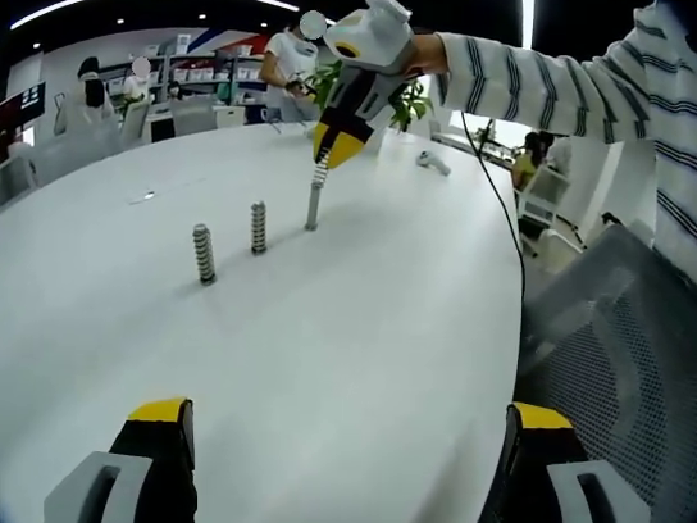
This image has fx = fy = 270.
Prompt: Distance of the spot at pixel (x=432, y=486) from the lens? No need to be exact.
Response: Approximately 12 cm

Prompt: Which is farther out, the spot at pixel (x=552, y=369) or the spot at pixel (x=568, y=405)?
Response: The spot at pixel (x=552, y=369)

Prompt: Give me the range from the camera to the spot at pixel (x=518, y=168). No need to be exact.
Response: Approximately 212 cm

